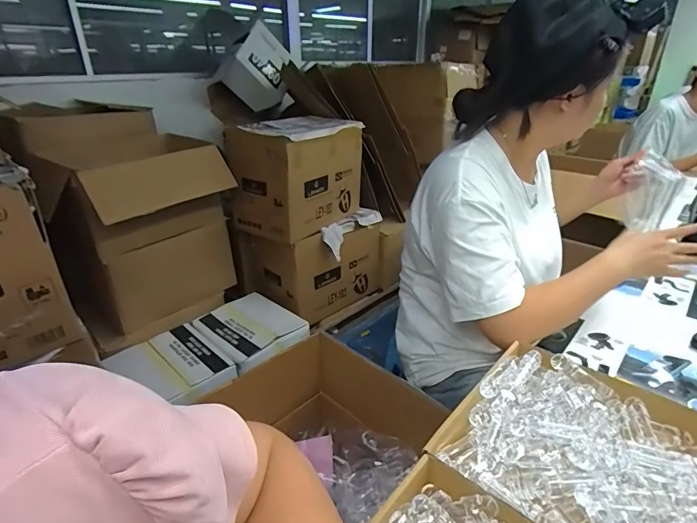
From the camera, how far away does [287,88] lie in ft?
7.46

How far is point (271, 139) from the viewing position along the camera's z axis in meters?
1.56

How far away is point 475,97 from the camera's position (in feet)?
2.39

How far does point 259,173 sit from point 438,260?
110.0 cm

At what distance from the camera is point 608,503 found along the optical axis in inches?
15.61

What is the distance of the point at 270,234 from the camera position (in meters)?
1.77

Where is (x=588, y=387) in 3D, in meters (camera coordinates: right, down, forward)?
(0.311, 0.163, 0.523)

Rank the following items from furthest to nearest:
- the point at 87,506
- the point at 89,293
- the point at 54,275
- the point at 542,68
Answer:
the point at 89,293 > the point at 54,275 > the point at 542,68 > the point at 87,506

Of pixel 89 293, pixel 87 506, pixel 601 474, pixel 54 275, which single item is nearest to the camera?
pixel 87 506

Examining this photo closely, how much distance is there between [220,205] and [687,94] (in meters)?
2.17

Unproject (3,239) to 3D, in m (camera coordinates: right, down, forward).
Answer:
(-0.822, -0.053, 0.962)

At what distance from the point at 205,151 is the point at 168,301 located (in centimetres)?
65.1

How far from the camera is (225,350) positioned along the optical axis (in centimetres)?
156.2

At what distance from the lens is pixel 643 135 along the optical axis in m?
1.89

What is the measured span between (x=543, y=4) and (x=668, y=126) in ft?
5.76

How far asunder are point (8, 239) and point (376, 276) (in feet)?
5.00

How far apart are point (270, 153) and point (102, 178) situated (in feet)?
1.89

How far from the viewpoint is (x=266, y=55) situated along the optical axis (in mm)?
2440

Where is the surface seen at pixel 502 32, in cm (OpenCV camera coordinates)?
(25.9, -38.6, 68.0)

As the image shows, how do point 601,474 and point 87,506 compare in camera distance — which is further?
point 601,474

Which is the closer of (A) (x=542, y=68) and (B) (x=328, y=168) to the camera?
(A) (x=542, y=68)

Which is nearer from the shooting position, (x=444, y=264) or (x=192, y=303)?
(x=444, y=264)

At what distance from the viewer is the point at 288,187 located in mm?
1590
